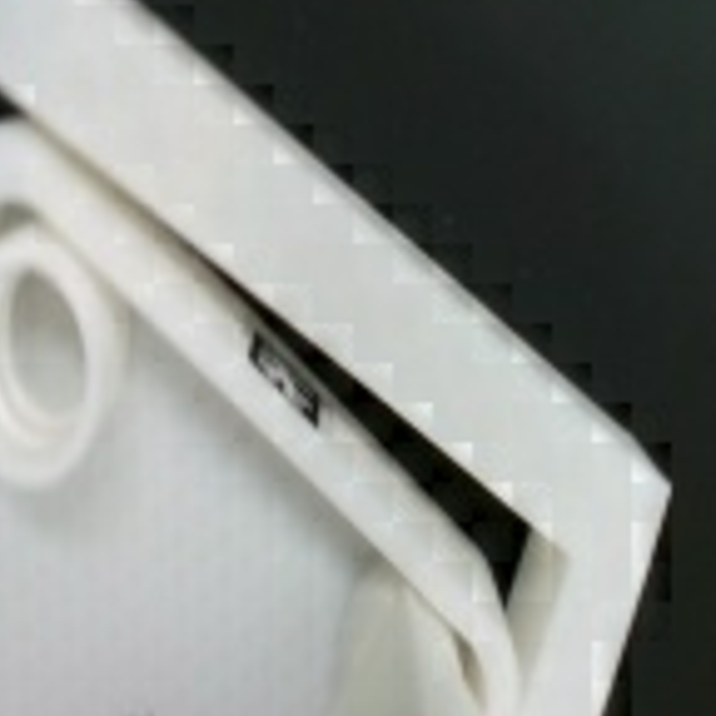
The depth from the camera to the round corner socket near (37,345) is 200 mm.
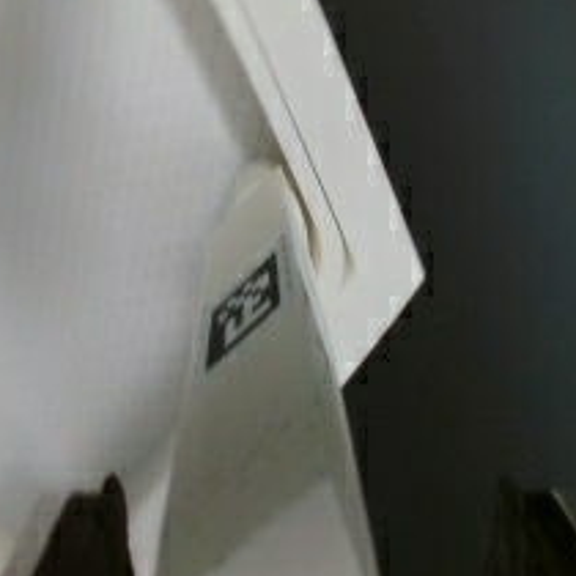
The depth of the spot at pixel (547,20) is 187 mm.
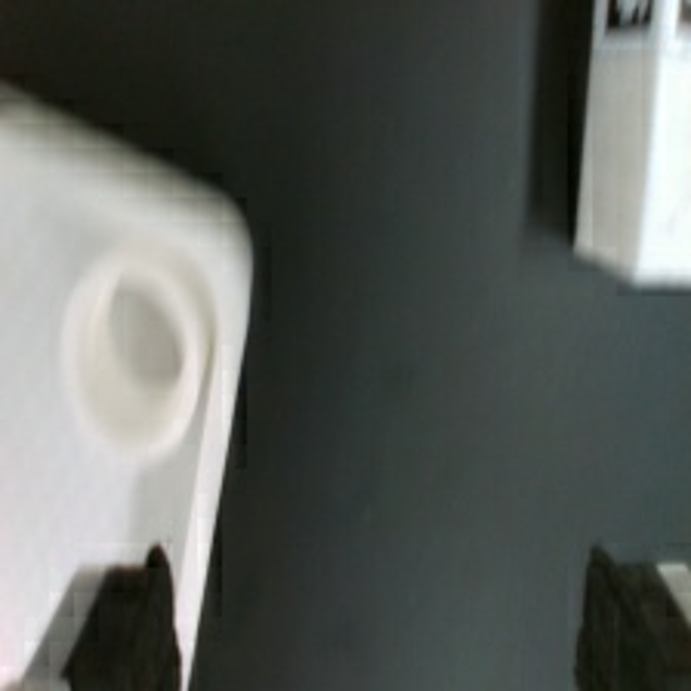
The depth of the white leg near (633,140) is 143 mm.
